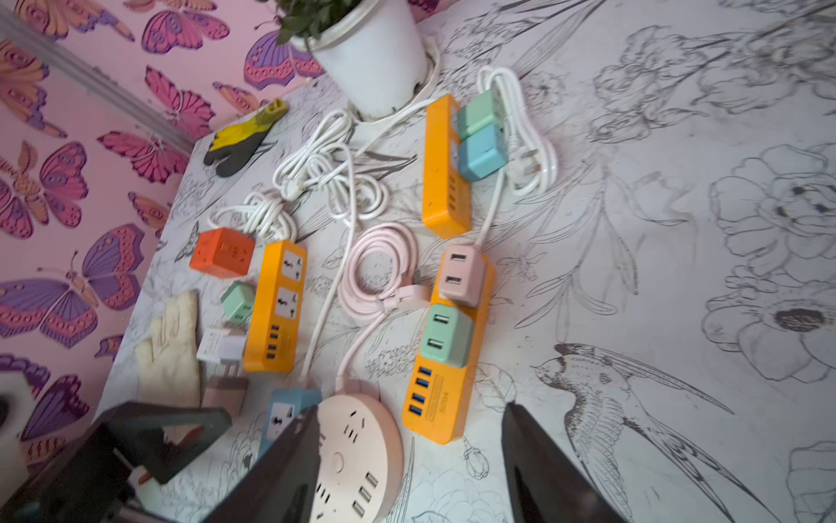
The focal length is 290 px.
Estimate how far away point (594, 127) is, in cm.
30.6
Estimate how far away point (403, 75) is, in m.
0.413
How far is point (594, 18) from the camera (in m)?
0.353
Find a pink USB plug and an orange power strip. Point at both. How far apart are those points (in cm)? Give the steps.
Pink USB plug: pixel (463, 264), depth ≈ 23.4 cm
Orange power strip: pixel (442, 384), depth ≈ 25.5 cm
Offset across the image ≈ 9.9 cm
Depth offset = 25.5 - 23.4 = 2.1 cm
Total distance = √(offset across the image² + depth offset²) = √(9.9² + 2.1²) = 10.1 cm
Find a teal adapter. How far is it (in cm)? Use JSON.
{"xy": [448, 333], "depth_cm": 22.2}
